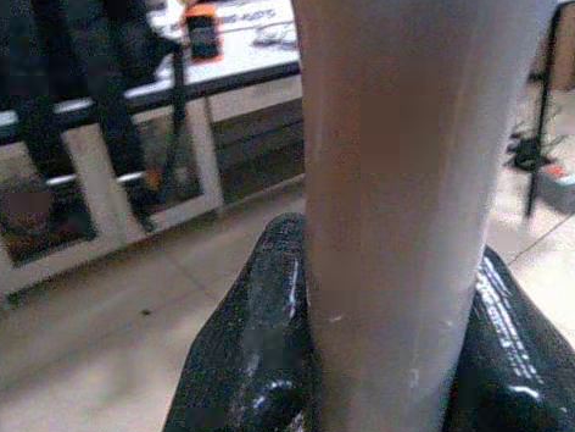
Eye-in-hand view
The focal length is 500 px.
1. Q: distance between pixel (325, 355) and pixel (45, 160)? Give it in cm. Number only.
56.5
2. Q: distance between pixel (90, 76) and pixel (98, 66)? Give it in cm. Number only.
1.3
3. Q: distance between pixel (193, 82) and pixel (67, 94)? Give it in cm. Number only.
15.9
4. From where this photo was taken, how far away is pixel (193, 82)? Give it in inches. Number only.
26.8
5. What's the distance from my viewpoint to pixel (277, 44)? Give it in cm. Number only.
85.2
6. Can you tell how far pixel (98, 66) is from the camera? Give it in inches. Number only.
21.7
